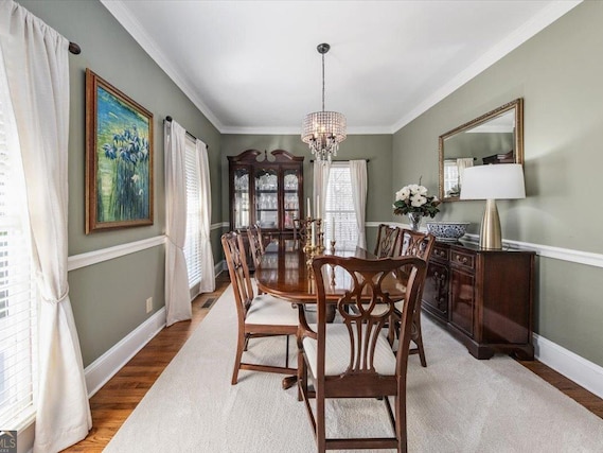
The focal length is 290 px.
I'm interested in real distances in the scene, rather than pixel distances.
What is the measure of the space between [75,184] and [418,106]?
4320 mm

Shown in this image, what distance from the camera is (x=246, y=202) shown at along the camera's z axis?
5100mm

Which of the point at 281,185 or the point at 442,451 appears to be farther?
the point at 281,185

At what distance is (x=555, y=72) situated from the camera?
2237mm

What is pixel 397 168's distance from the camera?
5.23 metres

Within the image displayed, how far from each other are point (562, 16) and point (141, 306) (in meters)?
3.93

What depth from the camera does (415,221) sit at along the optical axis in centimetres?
363

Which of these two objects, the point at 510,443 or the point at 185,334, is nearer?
the point at 510,443

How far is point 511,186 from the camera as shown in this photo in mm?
2297

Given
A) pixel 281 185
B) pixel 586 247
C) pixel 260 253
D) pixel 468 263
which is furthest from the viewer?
pixel 281 185

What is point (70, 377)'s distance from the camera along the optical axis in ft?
4.66

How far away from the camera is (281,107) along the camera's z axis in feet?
14.1

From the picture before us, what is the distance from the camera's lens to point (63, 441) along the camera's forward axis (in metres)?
1.39

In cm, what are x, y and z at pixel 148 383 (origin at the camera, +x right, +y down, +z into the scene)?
(-104, 106, 193)

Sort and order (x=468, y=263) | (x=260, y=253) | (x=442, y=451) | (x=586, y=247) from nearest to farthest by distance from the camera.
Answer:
(x=442, y=451) < (x=586, y=247) < (x=468, y=263) < (x=260, y=253)

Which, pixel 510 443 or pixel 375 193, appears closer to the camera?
pixel 510 443

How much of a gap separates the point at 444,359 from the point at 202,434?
1821 millimetres

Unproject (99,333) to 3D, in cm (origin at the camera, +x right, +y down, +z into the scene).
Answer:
(-136, 72, 189)

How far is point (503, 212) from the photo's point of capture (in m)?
2.71

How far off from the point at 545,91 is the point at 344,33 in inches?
63.9

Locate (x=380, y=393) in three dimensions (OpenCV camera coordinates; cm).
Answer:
(35, 74, 132)

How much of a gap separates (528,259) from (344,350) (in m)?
1.86

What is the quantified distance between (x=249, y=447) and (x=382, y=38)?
313cm
